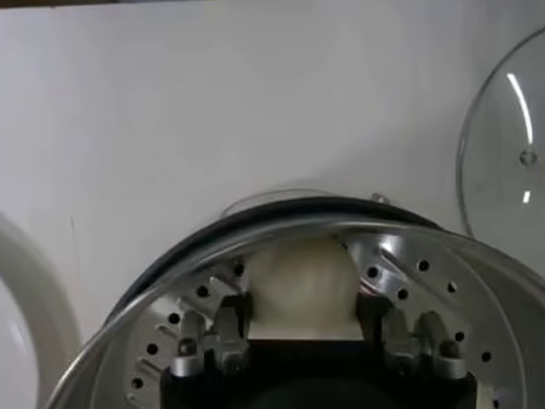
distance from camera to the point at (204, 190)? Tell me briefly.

38 cm from the camera.

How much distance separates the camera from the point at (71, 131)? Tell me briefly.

Roughly 36 cm.

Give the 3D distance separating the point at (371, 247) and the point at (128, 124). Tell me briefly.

Approximately 24 cm.

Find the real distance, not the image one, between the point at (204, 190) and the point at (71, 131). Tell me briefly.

Approximately 13 cm.

